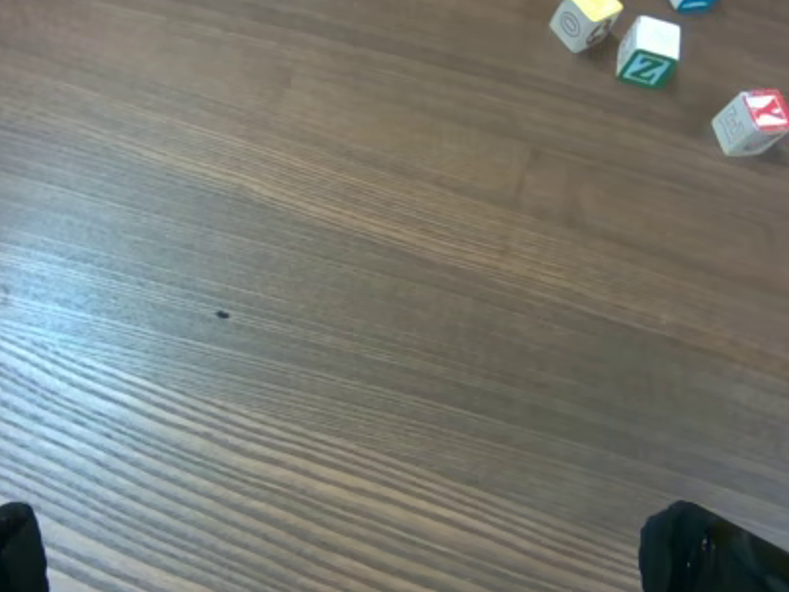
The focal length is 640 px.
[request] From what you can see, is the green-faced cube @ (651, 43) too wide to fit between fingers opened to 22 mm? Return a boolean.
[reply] True
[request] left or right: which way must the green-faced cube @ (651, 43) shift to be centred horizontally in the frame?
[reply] Left.
